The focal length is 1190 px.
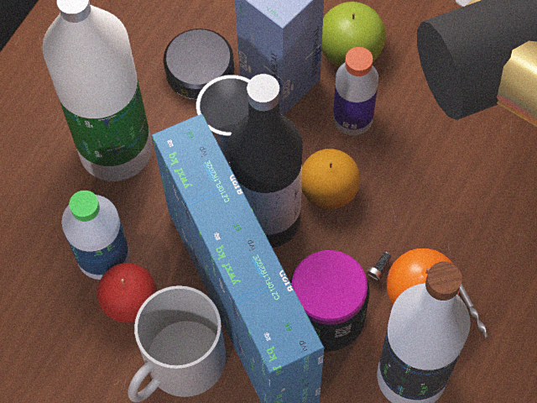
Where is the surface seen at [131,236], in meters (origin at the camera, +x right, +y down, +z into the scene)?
(-0.159, 0.040, 1.375)

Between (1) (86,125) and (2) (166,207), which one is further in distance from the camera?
(2) (166,207)

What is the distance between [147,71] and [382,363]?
481 mm

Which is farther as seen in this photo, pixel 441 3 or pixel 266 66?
pixel 441 3

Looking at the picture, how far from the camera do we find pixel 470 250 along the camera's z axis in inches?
53.60

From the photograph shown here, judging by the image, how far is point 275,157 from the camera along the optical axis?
3.875 feet

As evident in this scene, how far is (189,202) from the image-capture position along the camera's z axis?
1.173 metres

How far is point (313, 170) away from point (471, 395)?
0.994 ft

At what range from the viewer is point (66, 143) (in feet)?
4.679

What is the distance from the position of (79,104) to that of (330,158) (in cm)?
29.1

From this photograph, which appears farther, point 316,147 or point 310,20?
point 316,147

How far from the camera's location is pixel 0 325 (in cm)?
133.3

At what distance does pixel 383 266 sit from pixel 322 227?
0.283 ft

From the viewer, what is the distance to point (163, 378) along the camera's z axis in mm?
1243

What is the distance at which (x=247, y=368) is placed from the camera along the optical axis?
127.4cm

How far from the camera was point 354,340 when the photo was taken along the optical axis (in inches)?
51.64

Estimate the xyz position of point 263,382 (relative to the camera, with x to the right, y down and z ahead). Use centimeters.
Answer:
(-0.5, 18.1, 118.7)

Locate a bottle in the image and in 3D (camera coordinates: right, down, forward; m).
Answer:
(268, 161), at (0.000, -0.040, 1.183)
